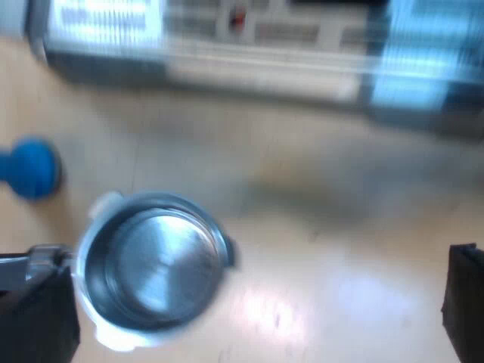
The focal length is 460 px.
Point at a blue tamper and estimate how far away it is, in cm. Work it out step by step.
Pixel: (29, 166)
Opposite edges: (31, 138), (31, 200)
Span in the image = 200 − 138 = 62 px
Actual span ≈ 5.0 cm
Depth = focal length × actual span / span in the image = 460 × 5.0 / 62 = 37.1 cm
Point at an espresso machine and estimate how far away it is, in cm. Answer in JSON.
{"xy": [227, 52], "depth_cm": 26.8}
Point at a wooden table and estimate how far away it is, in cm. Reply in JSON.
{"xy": [340, 249], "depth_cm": 29.7}
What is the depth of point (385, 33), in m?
0.235
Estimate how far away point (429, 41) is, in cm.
22.8
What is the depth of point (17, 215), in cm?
39.7
